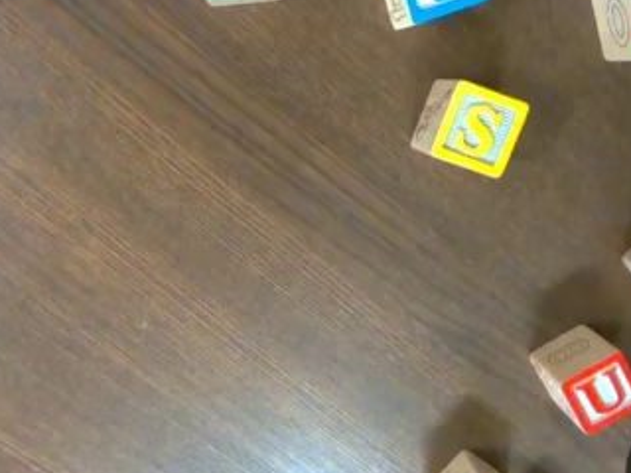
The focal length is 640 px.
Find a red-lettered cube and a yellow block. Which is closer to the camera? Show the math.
Red-lettered cube: at (586, 377), depth ≈ 27.1 cm
Yellow block: at (486, 117), depth ≈ 24.2 cm
Comparison: 24.2 < 27.1
Answer: yellow block
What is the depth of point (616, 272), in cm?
29.2
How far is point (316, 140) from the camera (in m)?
0.271
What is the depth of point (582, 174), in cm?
28.0
